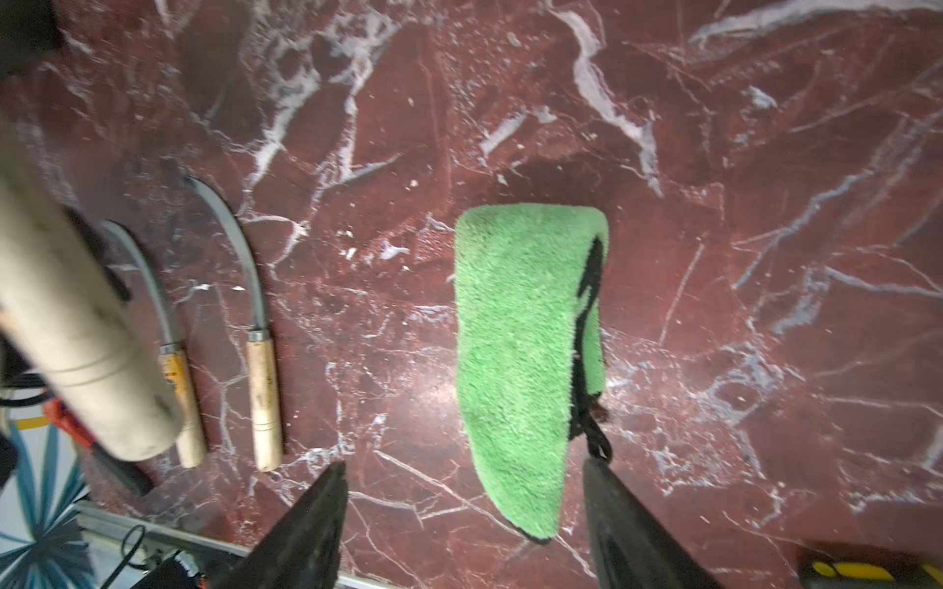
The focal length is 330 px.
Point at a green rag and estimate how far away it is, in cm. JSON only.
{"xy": [525, 248], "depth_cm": 16.9}
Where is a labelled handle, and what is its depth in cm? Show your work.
Position in the image: (260, 346)
Edges: (258, 329), (270, 470)
Apparent size = √((270 - 258)² + (470 - 329)²) = 142 px
Physical size ≈ 13.5 cm
Depth = focal length · physical size / apparent size = 330 · 13.5 / 142 = 31.4 cm
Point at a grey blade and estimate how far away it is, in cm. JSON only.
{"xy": [231, 226], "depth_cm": 31.0}
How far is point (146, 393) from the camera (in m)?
0.118
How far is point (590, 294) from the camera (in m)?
0.175
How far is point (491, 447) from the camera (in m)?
0.190
